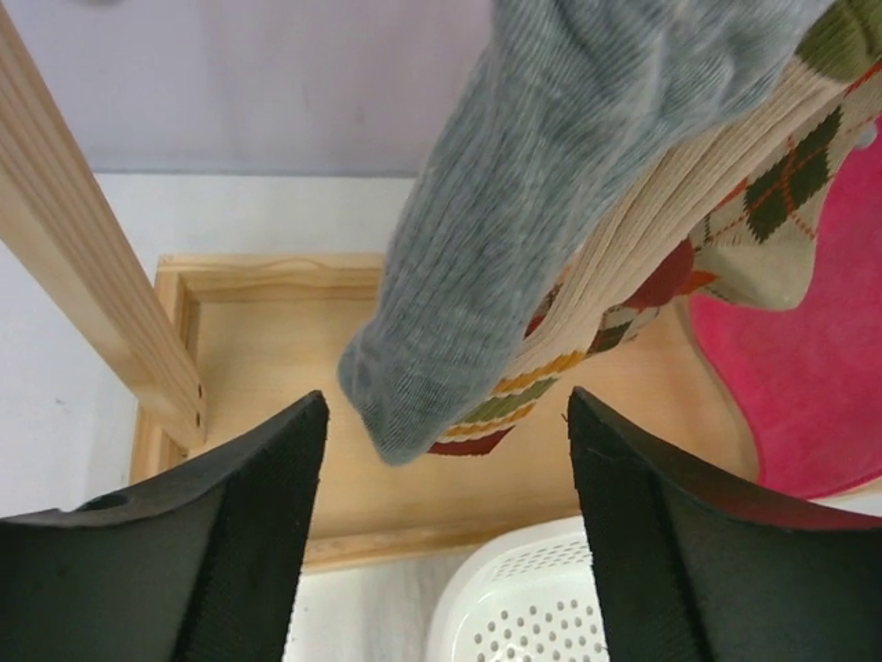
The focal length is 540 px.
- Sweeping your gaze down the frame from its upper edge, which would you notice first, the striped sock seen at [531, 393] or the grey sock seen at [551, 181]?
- the grey sock
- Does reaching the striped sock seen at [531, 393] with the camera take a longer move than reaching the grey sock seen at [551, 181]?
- yes
